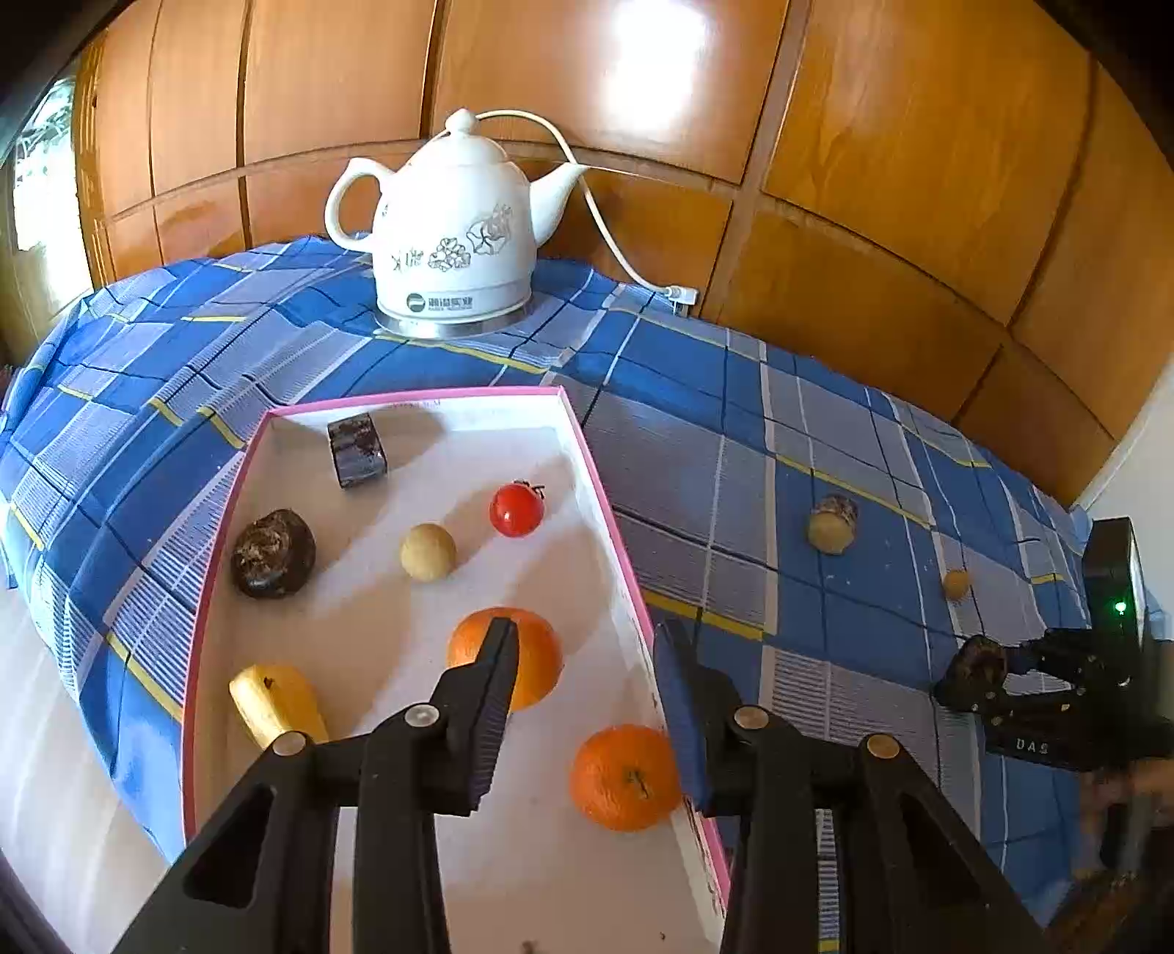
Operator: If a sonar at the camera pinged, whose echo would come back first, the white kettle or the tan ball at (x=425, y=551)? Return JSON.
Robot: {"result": "the tan ball"}
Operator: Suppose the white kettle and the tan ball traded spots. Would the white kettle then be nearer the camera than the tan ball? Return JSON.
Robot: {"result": "yes"}
